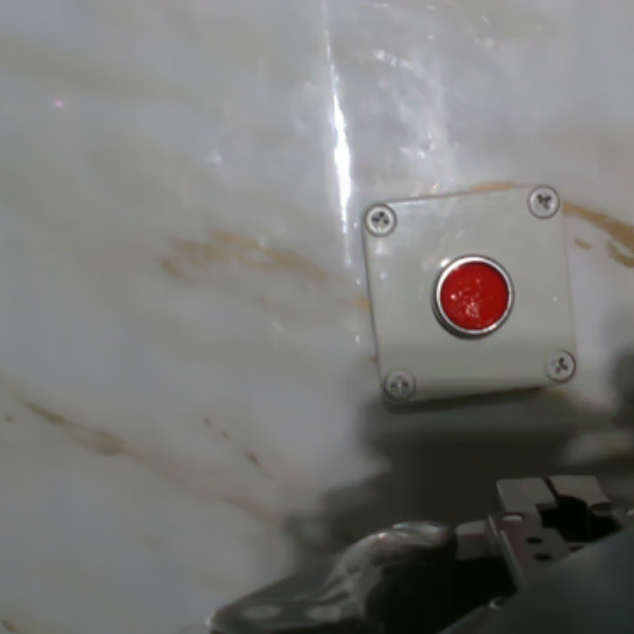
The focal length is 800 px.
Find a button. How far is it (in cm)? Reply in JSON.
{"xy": [474, 282], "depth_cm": 29.3}
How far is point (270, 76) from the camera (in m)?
0.369
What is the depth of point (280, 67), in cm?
36.9
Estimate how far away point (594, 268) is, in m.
0.380
